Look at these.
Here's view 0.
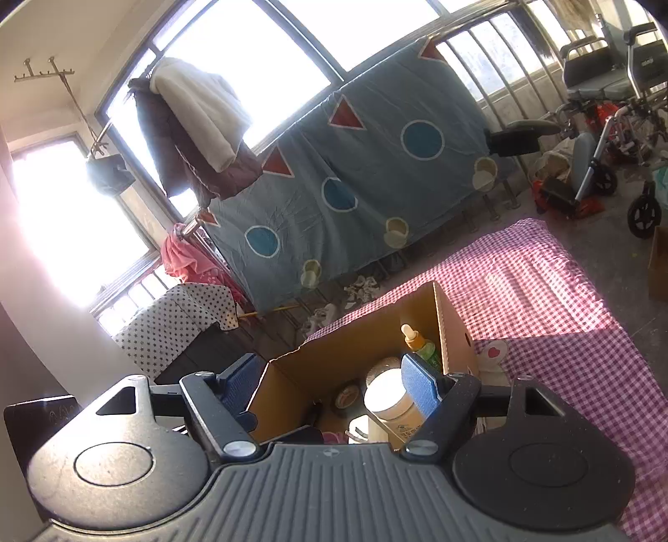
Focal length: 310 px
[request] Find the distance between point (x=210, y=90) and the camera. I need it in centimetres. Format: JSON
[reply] {"value_cm": 105}
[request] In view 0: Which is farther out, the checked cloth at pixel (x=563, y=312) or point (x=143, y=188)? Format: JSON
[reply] {"value": "point (x=143, y=188)"}
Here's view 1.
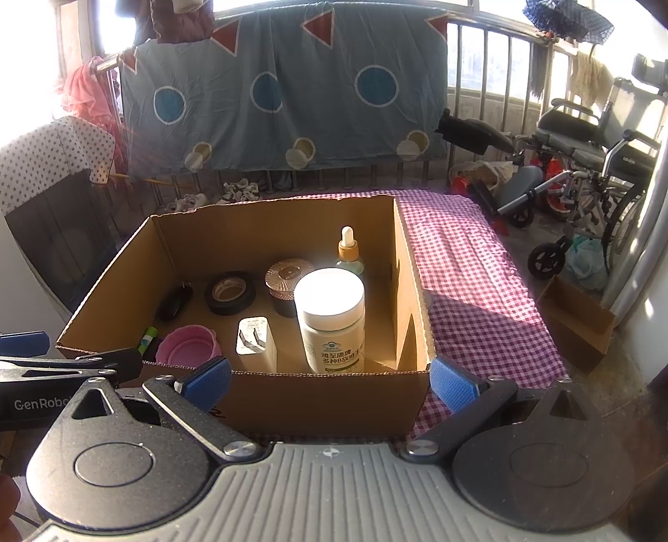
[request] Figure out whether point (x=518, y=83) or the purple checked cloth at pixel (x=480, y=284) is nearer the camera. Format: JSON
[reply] {"value": "purple checked cloth at pixel (x=480, y=284)"}
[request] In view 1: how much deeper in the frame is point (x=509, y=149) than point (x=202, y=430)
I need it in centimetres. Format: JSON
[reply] {"value_cm": 88}
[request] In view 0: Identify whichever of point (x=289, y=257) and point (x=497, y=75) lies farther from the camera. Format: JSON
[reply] {"value": "point (x=289, y=257)"}
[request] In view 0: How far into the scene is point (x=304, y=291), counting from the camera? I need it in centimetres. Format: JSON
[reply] {"value_cm": 183}
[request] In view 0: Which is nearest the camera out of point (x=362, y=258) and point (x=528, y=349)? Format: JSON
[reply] {"value": "point (x=528, y=349)"}
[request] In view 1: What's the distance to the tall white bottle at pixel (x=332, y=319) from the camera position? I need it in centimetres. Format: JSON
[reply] {"value_cm": 20}
